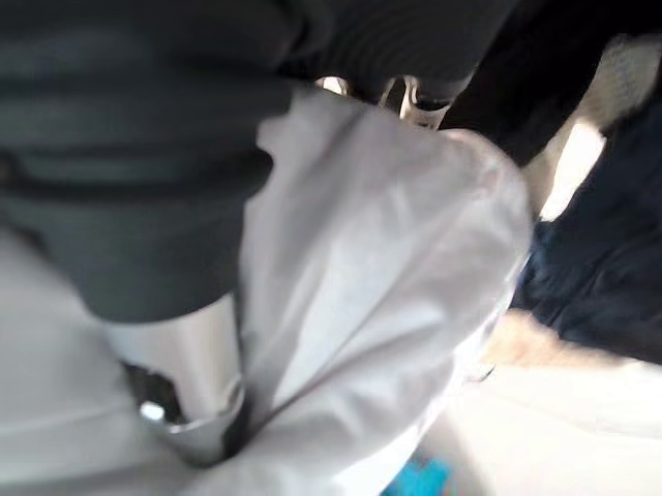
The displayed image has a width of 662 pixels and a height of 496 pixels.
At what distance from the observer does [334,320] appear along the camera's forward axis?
0.286 feet

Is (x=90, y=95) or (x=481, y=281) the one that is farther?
(x=481, y=281)

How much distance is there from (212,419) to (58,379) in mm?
35

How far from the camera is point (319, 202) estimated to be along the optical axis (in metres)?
0.087

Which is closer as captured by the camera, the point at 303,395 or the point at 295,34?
the point at 295,34

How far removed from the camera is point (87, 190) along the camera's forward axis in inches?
2.00

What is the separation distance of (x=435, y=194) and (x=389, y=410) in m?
0.062

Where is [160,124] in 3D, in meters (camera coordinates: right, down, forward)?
(-0.022, -0.020, 0.047)

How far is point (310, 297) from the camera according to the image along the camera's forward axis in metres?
0.086

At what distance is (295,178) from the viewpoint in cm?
8.6

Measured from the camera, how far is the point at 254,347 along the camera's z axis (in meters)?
0.085

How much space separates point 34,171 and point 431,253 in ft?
0.299

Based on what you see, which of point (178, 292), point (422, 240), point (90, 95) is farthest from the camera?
point (422, 240)

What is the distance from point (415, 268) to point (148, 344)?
0.070 meters

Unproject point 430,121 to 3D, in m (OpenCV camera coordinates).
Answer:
(0.039, -0.048, 0.111)

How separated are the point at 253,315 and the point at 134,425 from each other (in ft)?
0.121

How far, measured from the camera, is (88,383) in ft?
0.245

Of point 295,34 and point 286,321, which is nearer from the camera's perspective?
point 295,34

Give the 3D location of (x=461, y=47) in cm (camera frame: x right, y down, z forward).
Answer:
(3.1, -4.6, 6.9)

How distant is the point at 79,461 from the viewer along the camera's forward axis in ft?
0.231

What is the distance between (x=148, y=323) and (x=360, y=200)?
0.196ft

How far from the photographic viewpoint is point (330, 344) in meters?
0.087

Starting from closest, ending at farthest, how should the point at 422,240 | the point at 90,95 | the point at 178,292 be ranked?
1. the point at 90,95
2. the point at 178,292
3. the point at 422,240
